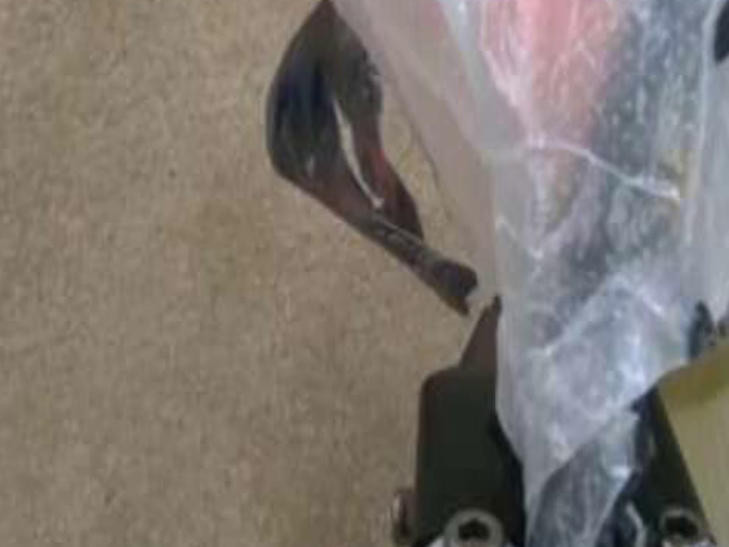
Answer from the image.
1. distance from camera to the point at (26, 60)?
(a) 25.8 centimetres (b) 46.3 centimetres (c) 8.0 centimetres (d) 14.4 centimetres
(b) 46.3 centimetres
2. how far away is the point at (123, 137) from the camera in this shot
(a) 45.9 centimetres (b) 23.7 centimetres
(a) 45.9 centimetres
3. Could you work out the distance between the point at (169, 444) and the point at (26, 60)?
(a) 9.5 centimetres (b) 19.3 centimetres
(b) 19.3 centimetres
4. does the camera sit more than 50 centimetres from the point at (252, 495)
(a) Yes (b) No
(b) No
